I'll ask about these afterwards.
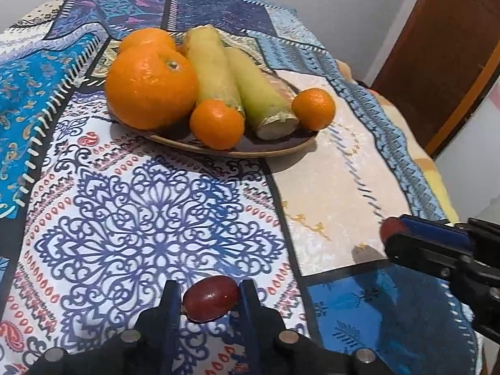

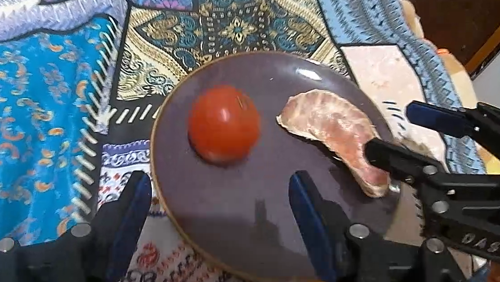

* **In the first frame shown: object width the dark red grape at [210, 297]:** 3 cm
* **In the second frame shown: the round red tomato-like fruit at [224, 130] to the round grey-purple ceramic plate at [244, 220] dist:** 6 cm
